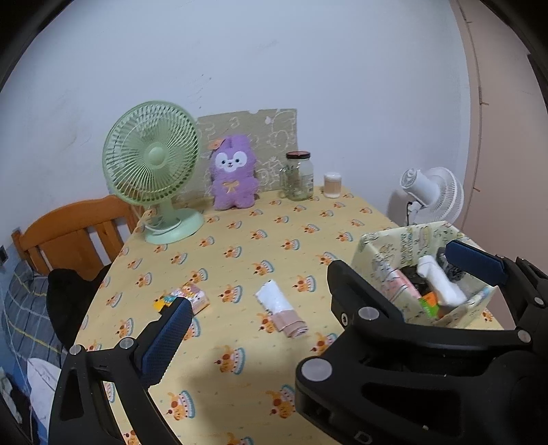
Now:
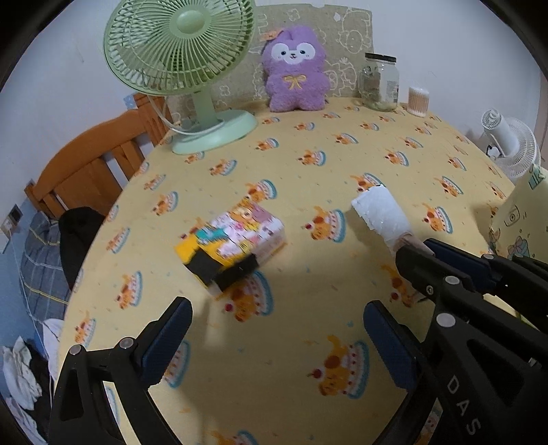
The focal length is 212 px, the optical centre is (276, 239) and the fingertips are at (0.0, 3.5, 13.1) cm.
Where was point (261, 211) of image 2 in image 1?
[195, 287]
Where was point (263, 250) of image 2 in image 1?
[195, 306]
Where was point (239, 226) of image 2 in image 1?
[185, 295]
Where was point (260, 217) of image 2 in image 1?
[195, 290]
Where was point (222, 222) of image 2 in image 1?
[176, 293]
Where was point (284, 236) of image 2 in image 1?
[207, 300]
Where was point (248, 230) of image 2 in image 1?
[188, 297]
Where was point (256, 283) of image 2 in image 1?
[193, 322]
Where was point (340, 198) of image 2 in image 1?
[242, 278]
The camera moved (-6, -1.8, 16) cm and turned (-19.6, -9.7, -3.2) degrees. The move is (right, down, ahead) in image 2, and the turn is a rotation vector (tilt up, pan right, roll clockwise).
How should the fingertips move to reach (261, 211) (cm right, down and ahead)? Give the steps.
Same point in image 1: (195, 287)
Lens distortion: too large to triangulate
Depth ≈ 16.4 cm
Right of the camera = (x - centre x) × depth / focal length = (261 - 276) × 16.4 / 212 = -1.2 cm
Down from the camera = (y - centre y) × depth / focal length = (211 - 239) × 16.4 / 212 = -2.2 cm
From the fingertips = (right, down, depth) - fingertips = (-1.2, -2.2, 16.4) - (0.0, 3.5, 13.1) = (-1.2, -5.7, 3.3) cm
Would closing now pinch that exact spot? no
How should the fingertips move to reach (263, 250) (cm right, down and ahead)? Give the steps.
Same point in image 1: (195, 306)
Lens distortion: too large to triangulate
Depth ≈ 15.2 cm
Right of the camera = (x - centre x) × depth / focal length = (263 - 276) × 15.2 / 212 = -0.9 cm
Down from the camera = (y - centre y) × depth / focal length = (250 - 239) × 15.2 / 212 = 0.8 cm
From the fingertips = (right, down, depth) - fingertips = (-0.9, 0.8, 15.2) - (0.0, 3.5, 13.1) = (-0.9, -2.7, 2.1) cm
Would closing now pinch that exact spot? no
